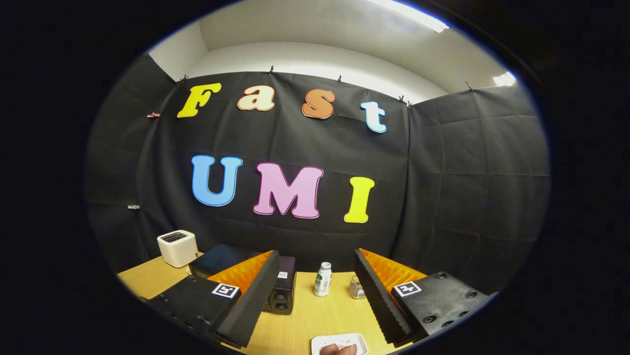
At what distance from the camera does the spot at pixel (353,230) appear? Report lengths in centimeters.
89.9 centimeters

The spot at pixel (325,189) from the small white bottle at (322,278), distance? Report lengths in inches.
20.4 inches

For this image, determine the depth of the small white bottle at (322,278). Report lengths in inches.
19.8 inches

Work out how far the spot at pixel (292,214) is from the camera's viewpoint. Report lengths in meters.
0.825 meters

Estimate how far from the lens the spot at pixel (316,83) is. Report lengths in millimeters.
843 millimeters

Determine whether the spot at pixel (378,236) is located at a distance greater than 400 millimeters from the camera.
Yes

